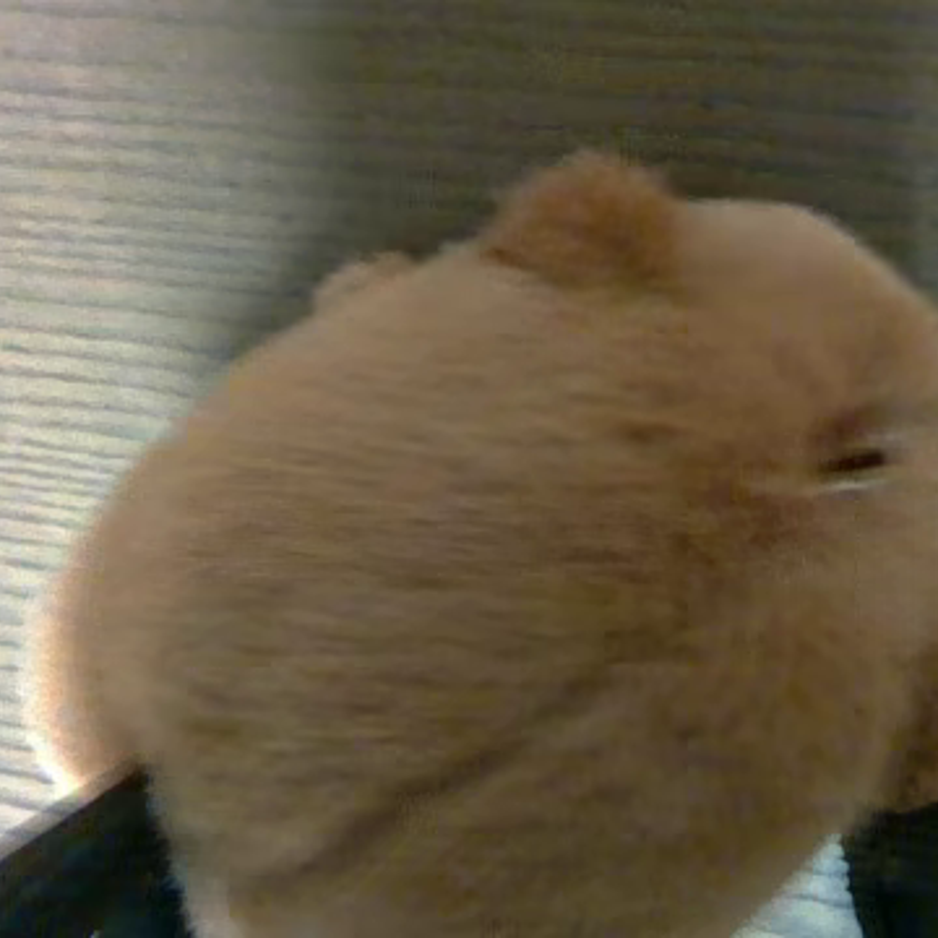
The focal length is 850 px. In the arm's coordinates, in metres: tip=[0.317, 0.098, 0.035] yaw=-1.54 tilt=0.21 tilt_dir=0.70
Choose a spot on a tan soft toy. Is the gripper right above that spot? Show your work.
Tan soft toy: pixel (511, 624)
Where the gripper would land: (562, 591)
Offset right in the image ≈ 0.001 m
Offset up in the image ≈ 0.024 m (measured in the arm's xy plane; from this camera angle, the point appears below the landing spot)
Image right, in the arm's axes = (cos(yaw), sin(yaw)) = (cos(-1.54), sin(-1.54)) = (0.031, -1.000)
Image up, in the arm's axes = (-sin(yaw), cos(yaw)) = (1.000, 0.031)
Move = offset right · image right + offset up · image up = 0.001 · (0.031, -1.000) + 0.024 · (1.000, 0.031) = (0.024, 0.000) m
New position = tip + move = (0.317, 0.098) + (0.024, 0.000) = (0.341, 0.098) m
Length of the move = √(0.024² + 0.000²) = 0.024 m
Lined up (within 0.02 m)? 0.024 ≥ 0.02, so no
